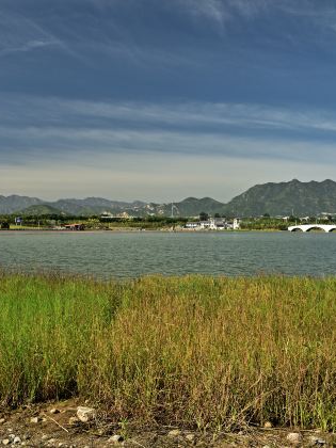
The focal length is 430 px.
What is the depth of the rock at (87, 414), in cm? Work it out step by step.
Edge pixels: (75, 413), (95, 413)
True size ≈ 29.3 cm
Size in pixels = 95 − 75 = 20 px
Depth = focal length × true size / size in pixels = 430 × 29.3 / 20 = 630.0 cm
